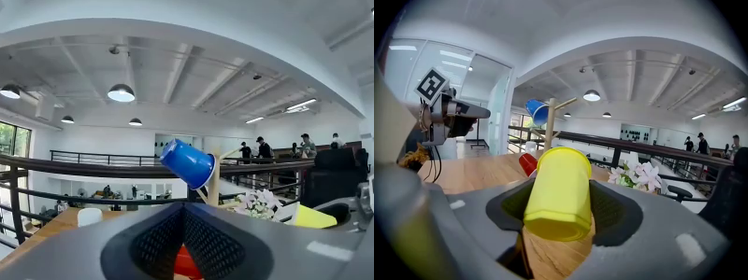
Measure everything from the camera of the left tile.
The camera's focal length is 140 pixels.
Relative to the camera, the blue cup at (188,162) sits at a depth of two hundred fourteen millimetres.
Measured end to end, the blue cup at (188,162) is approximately eighty-six millimetres.
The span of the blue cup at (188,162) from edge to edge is fifty-four millimetres.
